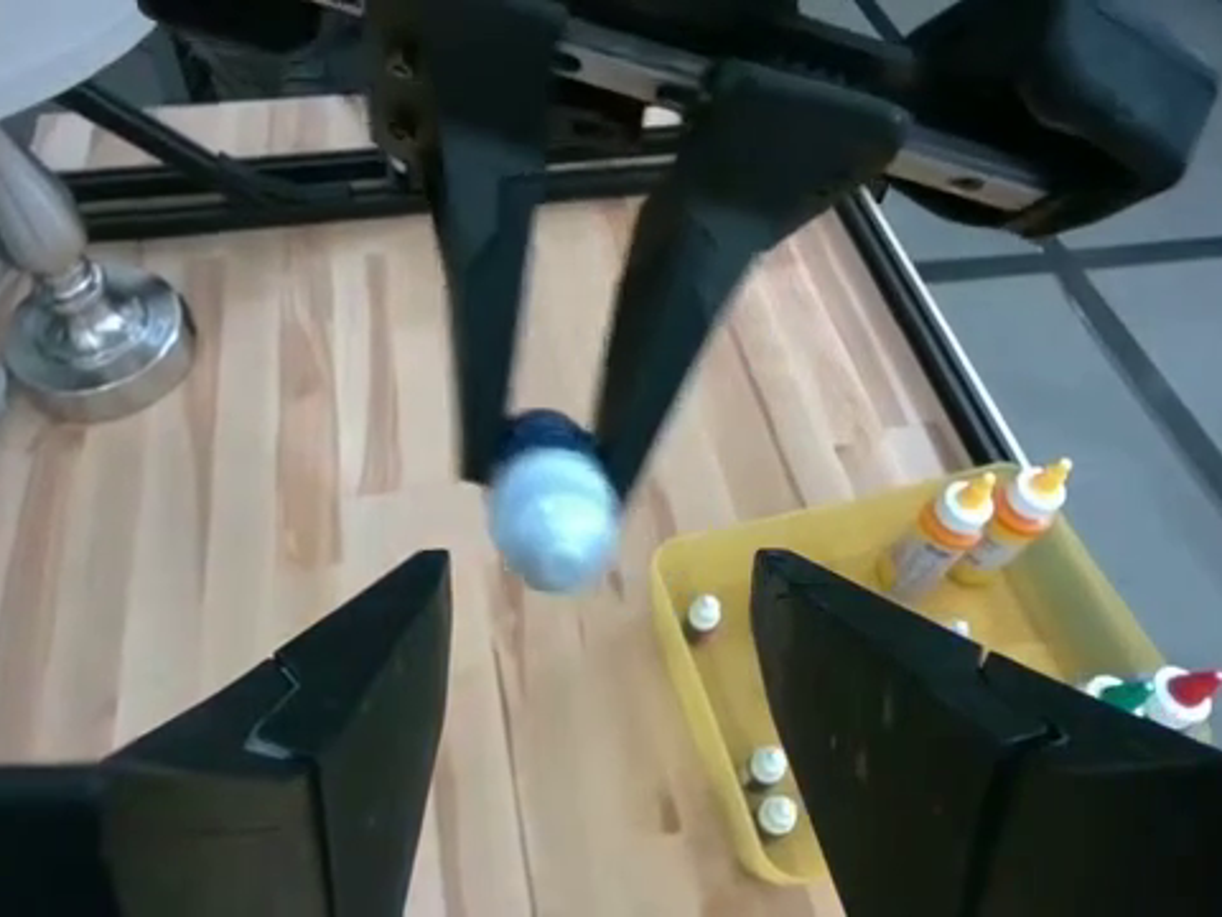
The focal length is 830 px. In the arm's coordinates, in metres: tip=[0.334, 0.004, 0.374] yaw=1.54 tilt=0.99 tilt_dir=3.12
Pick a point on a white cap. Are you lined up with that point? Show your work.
White cap: pixel (551, 510)
Spot straight below the gripper: (618, 593)
Error right in the image ~ -0.008 m
Error up in the image ~ 0.010 m
Image right, in the arm's axes = (cos(yaw), sin(yaw)) = (cos(1.54), sin(1.54)) = (0.031, 1.000)
Image up, in the arm's axes = (-sin(yaw), cos(yaw)) = (-1.000, 0.031)
Move = error right * image right + error up * image up = -0.008 * (0.031, 1.000) + 0.010 * (-1.000, 0.031) = (-0.010, -0.008) m
Target = tip + move = (0.334, 0.004) + (-0.010, -0.008) = (0.324, -0.004) m
Length of the move = sqrt((-0.010)**2 + (-0.008)**2) = 0.013 m
Lined up (within 0.02 m)? 0.013 < 0.02, so yes
